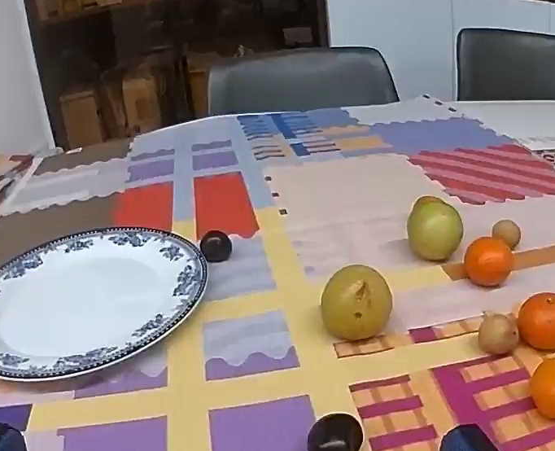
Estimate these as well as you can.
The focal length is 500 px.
| distance from the yellow pear at column 357, row 302 to the dark plum at column 335, row 440 | 0.100 m |
| the point at column 464, row 199 depth estimate | 0.519 m |
| the point at column 303, row 375 ↔ the green apple at column 434, row 229 distance | 0.169 m |
| d(the point at column 190, row 146, the point at column 464, row 199) | 0.418 m |
